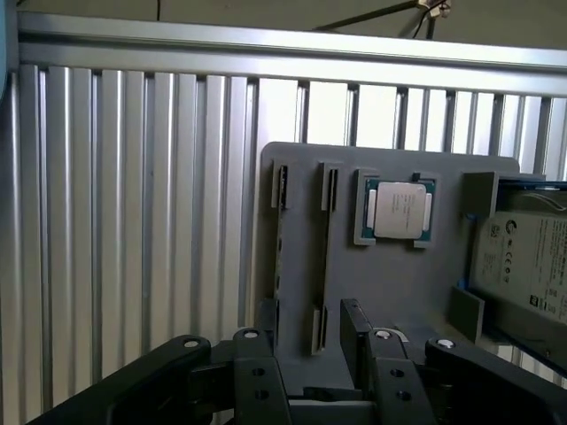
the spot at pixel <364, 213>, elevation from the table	21 millimetres
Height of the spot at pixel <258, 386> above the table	209 millimetres
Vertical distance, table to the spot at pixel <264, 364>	200 millimetres
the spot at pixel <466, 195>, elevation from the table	16 millimetres
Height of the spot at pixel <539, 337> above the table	89 millimetres
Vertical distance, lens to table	285 millimetres
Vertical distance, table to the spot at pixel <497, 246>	45 millimetres
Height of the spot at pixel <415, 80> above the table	0 millimetres
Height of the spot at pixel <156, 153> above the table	0 millimetres
